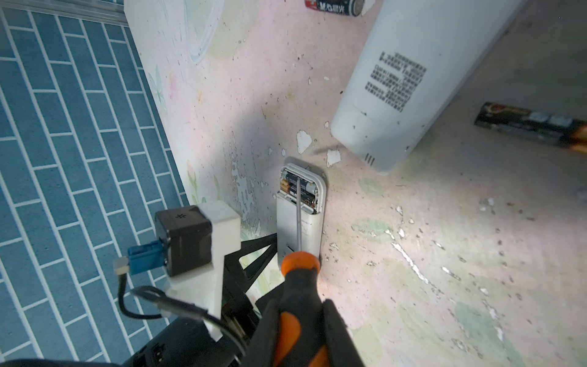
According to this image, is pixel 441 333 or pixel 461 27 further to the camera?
pixel 441 333

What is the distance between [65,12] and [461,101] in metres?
0.820

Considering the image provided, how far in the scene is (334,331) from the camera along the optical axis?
0.239 ft

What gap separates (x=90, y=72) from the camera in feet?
1.678

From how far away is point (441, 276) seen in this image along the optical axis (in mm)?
136

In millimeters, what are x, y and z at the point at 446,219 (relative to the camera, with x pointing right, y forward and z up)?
(89, 125, -15)

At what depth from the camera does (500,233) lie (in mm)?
108

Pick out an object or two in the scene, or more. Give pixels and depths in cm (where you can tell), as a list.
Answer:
- shaft [298,219]: 15.8 cm
- screwdriver [300,279]
- larger white remote [413,79]: 10.3 cm

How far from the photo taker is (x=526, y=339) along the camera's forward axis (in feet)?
0.367

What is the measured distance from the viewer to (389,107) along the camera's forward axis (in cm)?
11.4

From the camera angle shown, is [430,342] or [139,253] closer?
[139,253]

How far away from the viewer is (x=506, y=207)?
0.104 meters

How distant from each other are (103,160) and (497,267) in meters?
0.718

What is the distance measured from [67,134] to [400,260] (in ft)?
2.316

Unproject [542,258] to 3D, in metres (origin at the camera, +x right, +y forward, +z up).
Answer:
(0.117, 0.099, -0.029)

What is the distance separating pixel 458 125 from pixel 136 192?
2.199 ft

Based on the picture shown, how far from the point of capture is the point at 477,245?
11.7cm

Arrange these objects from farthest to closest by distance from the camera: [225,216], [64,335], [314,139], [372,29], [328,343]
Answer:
[64,335]
[314,139]
[225,216]
[372,29]
[328,343]
